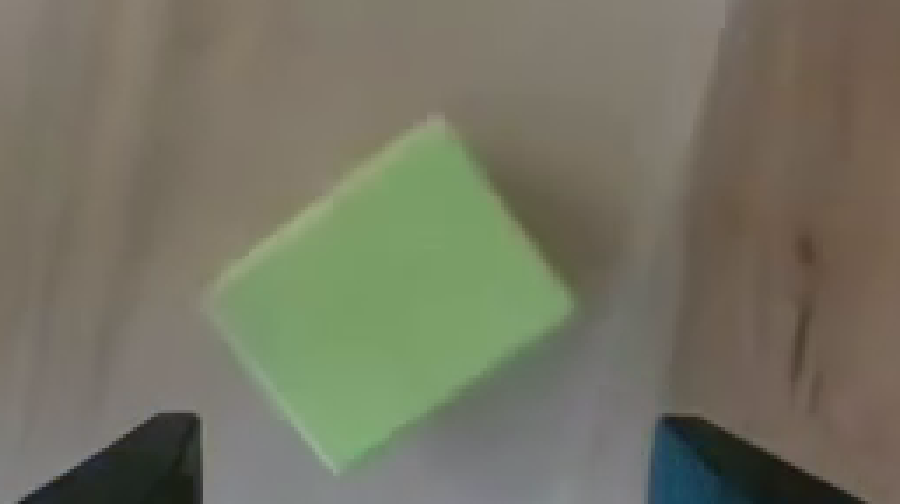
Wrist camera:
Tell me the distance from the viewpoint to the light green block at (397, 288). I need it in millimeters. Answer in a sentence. From where the picture was taken, the light green block at (397, 288) is about 136 mm away.
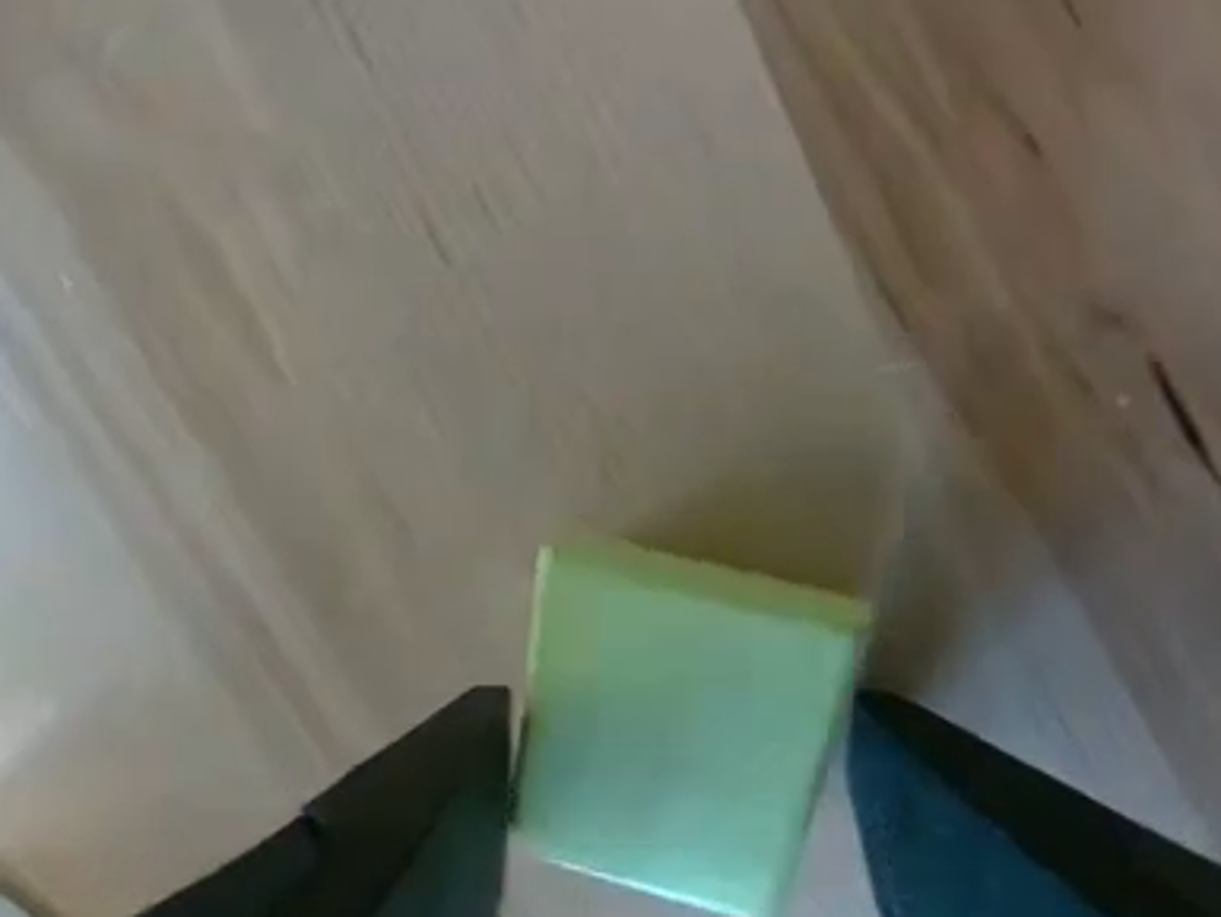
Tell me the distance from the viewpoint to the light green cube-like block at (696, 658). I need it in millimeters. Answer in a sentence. From where the picture was taken, the light green cube-like block at (696, 658) is about 91 mm away.
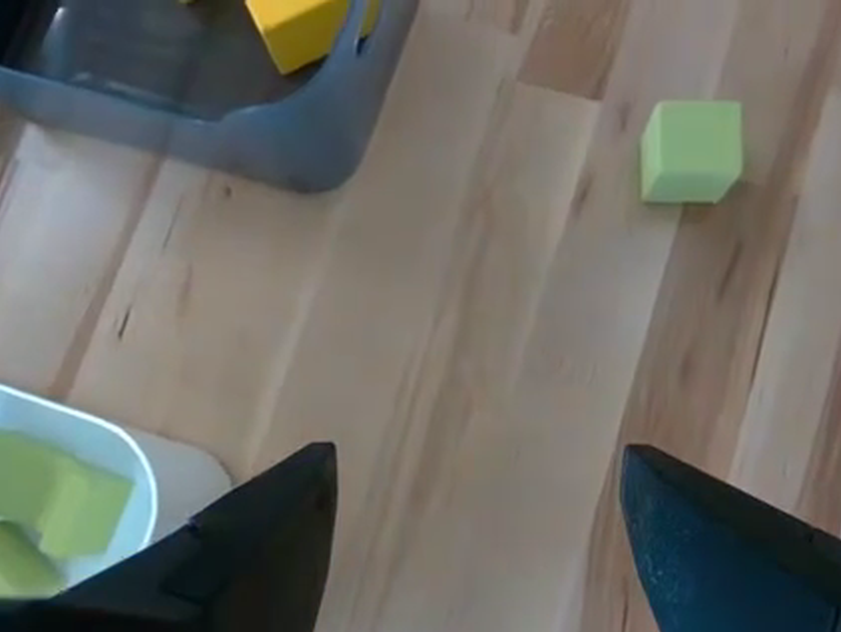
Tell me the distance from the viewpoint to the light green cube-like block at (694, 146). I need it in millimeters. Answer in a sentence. From where the picture was taken, the light green cube-like block at (694, 146) is about 241 mm away.
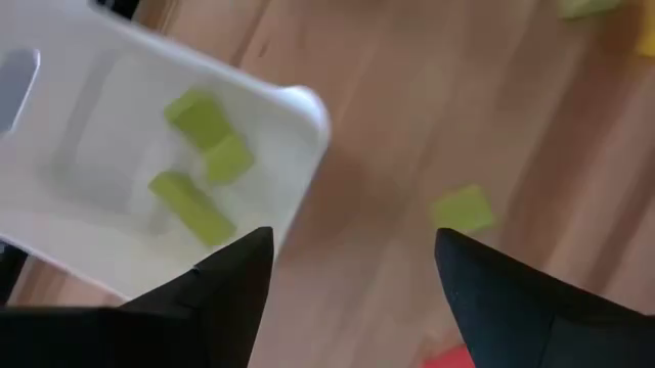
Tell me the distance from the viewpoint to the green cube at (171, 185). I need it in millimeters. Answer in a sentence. From where the picture was taken, the green cube at (171, 185) is about 223 mm away.
